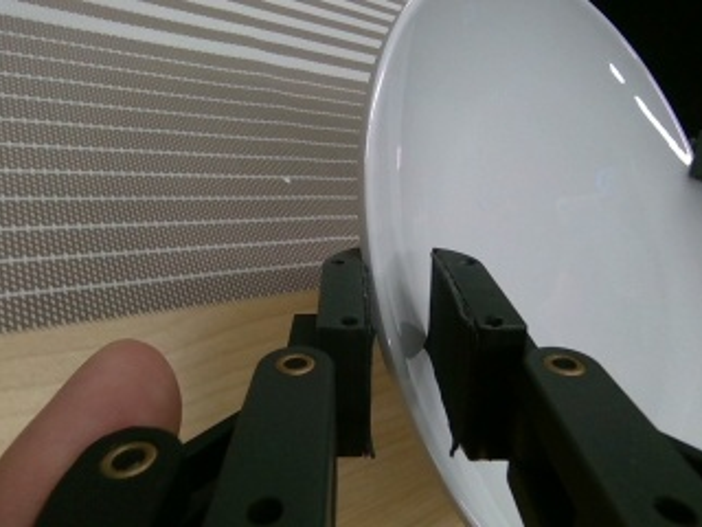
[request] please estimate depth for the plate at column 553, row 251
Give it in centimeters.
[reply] Approx. 19.0 centimeters.
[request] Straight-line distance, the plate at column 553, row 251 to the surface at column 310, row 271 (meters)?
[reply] Approx. 0.105 meters.
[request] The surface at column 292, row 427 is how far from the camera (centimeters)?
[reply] Approx. 5.9 centimeters.
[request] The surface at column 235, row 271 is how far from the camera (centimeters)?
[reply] Approx. 19.9 centimeters.
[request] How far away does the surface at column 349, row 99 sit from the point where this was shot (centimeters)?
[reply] Approx. 31.3 centimeters.
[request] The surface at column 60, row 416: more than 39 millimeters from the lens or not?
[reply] Yep.
